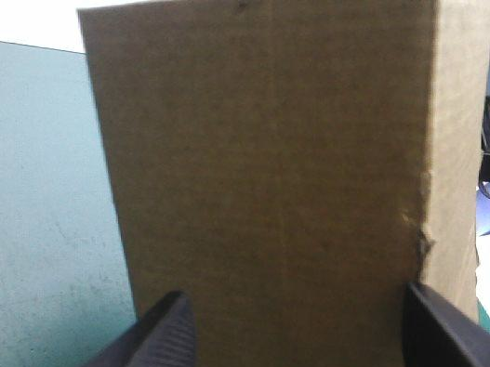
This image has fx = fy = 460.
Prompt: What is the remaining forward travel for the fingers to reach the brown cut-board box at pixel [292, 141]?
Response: 0.6 in

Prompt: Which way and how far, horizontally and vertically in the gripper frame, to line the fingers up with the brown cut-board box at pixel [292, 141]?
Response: left by 0.1 in / up by 1.7 in

